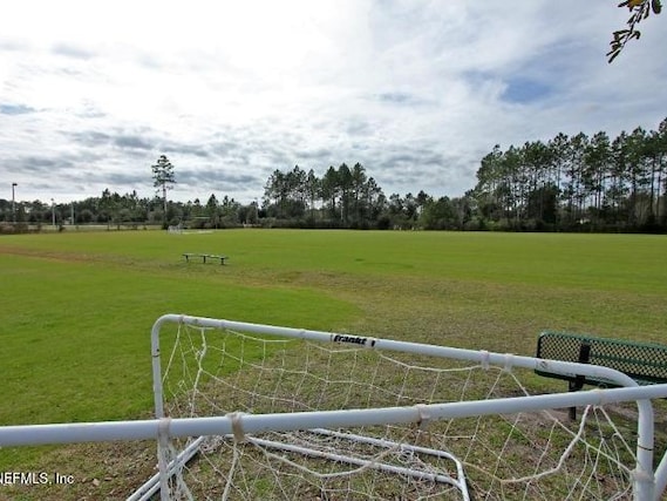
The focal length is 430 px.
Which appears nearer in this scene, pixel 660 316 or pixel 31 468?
pixel 31 468

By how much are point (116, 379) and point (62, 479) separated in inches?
89.0

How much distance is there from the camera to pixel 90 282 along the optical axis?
14787 mm

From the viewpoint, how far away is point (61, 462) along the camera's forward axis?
3.83 m

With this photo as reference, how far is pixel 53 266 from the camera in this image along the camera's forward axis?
19630 mm

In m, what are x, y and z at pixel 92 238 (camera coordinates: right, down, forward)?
(-25.47, -1.22, 44.23)

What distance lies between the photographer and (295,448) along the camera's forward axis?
4.05 metres

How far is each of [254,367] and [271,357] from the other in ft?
1.85

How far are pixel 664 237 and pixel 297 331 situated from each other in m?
60.9

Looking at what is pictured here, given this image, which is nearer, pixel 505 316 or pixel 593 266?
pixel 505 316

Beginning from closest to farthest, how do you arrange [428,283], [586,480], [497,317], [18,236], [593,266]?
[586,480]
[497,317]
[428,283]
[593,266]
[18,236]

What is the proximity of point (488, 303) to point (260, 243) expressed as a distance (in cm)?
2592

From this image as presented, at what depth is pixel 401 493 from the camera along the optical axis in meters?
3.49

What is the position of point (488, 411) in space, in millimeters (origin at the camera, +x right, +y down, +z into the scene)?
(631, 657, 1772)

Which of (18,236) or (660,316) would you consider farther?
(18,236)

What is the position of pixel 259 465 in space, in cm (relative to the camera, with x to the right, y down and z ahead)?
(-67, 195, 386)

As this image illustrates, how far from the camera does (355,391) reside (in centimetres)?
551

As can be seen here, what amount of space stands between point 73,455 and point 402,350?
10.8ft

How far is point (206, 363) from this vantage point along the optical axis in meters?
6.39

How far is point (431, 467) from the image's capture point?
384 centimetres

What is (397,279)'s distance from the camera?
15.8 metres

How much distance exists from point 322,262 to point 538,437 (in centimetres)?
1740

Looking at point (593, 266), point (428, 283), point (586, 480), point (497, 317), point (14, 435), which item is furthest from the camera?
point (593, 266)
